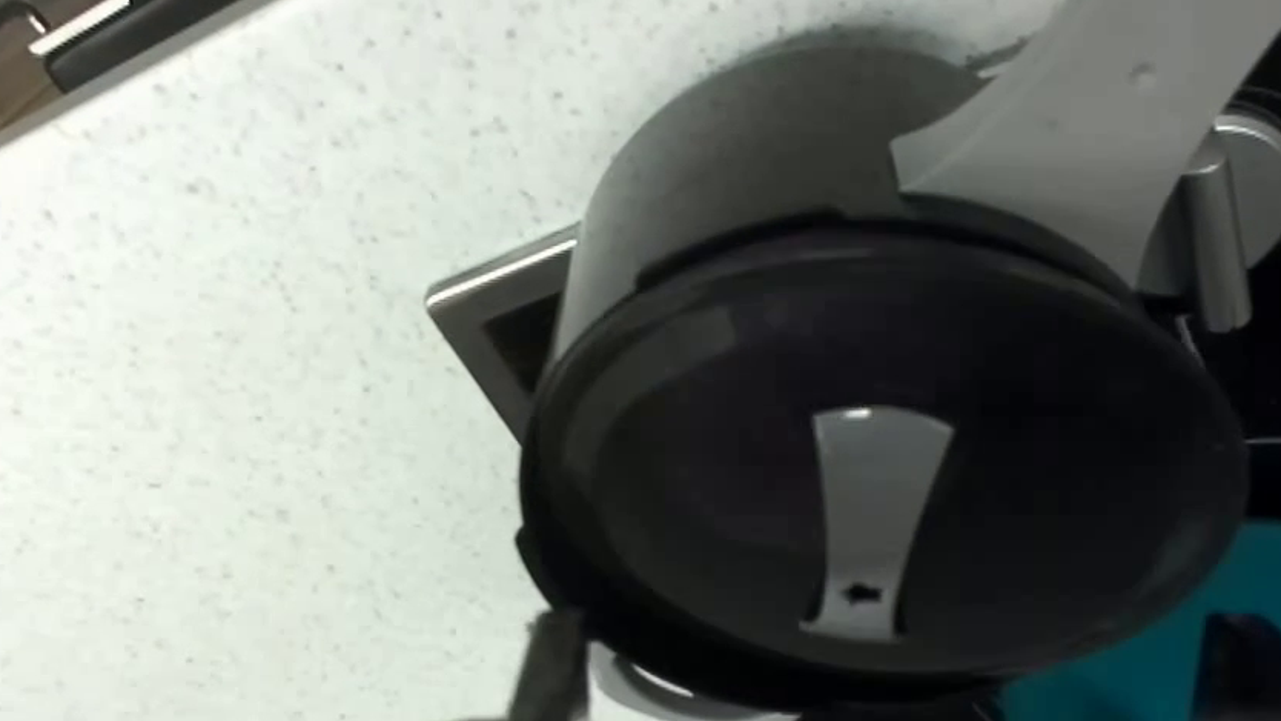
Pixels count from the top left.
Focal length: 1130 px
How wide do my fingers need to spread to hold the lid?
Answer:
approximately 4.3 in
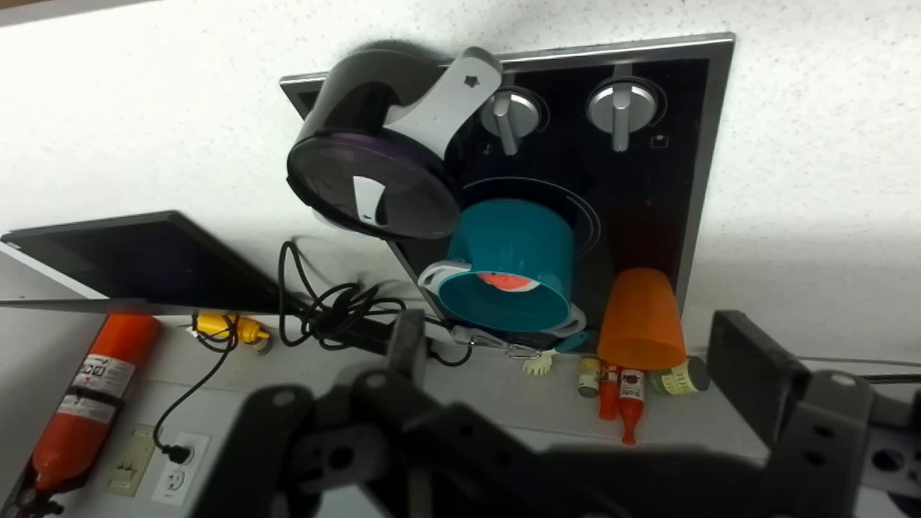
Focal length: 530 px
How wide do my fingers need to spread to hold the blue pot?
Answer:
approximately 4.3 in
